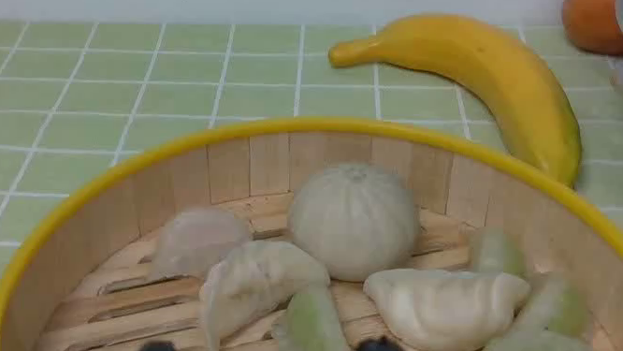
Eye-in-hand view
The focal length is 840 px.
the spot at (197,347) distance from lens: 295 mm
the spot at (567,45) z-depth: 557 mm
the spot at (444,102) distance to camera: 491 mm
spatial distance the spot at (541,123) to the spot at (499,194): 107 mm
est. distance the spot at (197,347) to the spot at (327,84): 250 mm
